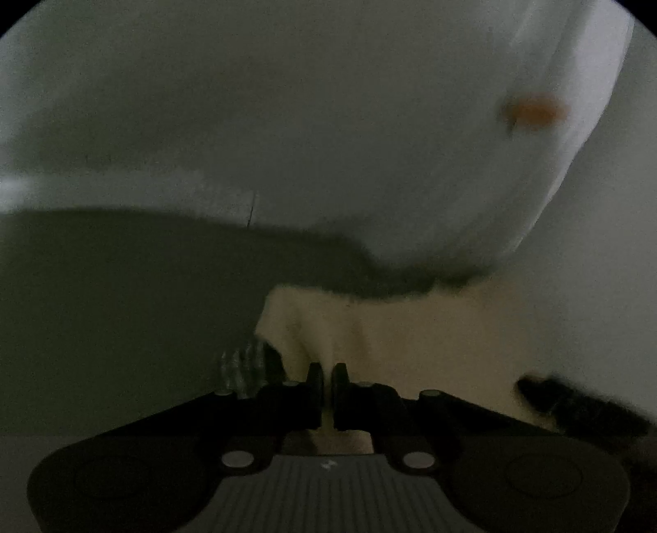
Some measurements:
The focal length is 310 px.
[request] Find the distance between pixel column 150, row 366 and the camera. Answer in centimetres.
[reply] Somewhere near 17.1 cm.
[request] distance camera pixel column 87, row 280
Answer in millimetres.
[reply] I'd say 187 mm.
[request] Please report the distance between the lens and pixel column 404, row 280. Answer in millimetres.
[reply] Its depth is about 298 mm.
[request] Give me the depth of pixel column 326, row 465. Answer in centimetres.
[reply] 5.7 cm, roughly.
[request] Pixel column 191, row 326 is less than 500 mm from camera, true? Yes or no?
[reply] Yes
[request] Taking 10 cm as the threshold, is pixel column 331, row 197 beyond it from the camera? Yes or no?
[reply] Yes
